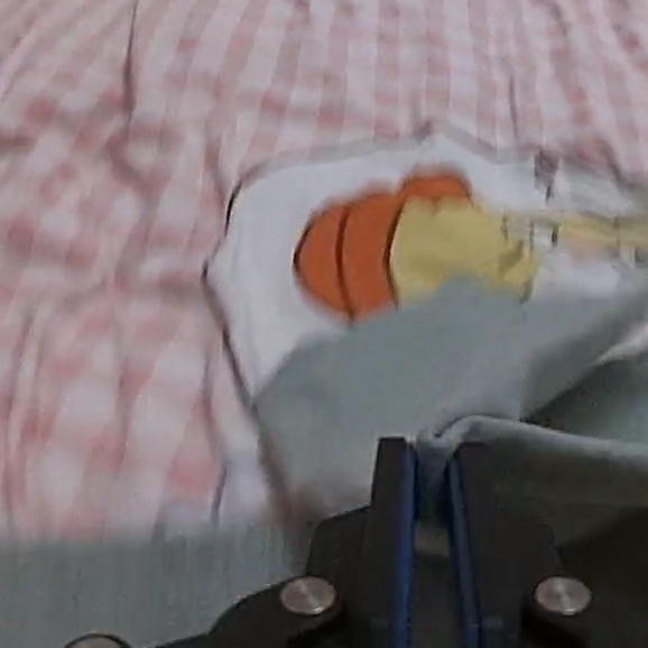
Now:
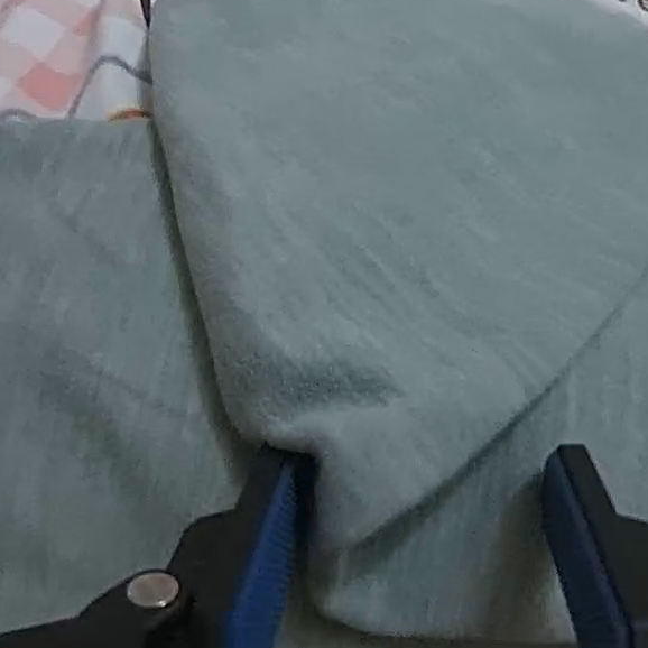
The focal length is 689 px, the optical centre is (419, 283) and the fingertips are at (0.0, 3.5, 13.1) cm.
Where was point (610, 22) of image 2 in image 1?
[614, 331]
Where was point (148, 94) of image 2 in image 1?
[281, 496]
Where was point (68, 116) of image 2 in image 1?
[217, 508]
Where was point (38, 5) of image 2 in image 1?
[154, 390]
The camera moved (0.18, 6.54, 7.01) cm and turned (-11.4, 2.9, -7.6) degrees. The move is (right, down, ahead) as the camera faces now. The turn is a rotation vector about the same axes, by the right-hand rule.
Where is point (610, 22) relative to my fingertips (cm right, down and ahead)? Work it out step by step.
Match in image 1: (614, 331)
Lens distortion: too large to triangulate
Depth ≈ 21.0 cm
Right of the camera ≈ 6.3 cm
Down from the camera ≈ -8.6 cm
From the fingertips = (right, down, depth) − fingertips = (6.3, -8.6, 21.0) − (0.0, 3.5, 13.1) = (6.3, -12.1, 7.9) cm
Between the fingers? no
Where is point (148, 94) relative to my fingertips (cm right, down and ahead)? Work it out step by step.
Match in image 1: (281, 496)
Lens distortion: too large to triangulate
Depth ≈ 16.0 cm
Right of the camera ≈ -6.9 cm
Down from the camera ≈ -4.8 cm
From the fingertips = (right, down, depth) − fingertips = (-6.9, -4.8, 16.0) − (0.0, 3.5, 13.1) = (-6.9, -8.3, 2.9) cm
Between the fingers? no
